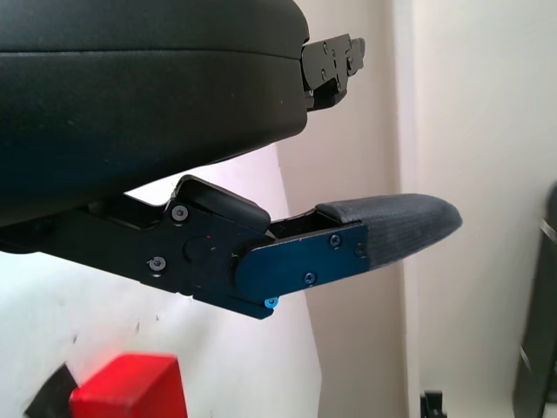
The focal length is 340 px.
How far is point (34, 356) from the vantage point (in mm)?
155

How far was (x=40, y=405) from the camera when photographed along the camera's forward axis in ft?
0.510

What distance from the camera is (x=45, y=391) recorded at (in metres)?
0.158

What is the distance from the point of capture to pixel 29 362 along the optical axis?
15.2 centimetres

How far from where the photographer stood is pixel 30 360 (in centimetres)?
15.3

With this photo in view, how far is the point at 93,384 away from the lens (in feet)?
0.568

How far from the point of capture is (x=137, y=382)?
17.0cm

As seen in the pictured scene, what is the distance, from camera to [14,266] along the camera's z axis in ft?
0.487
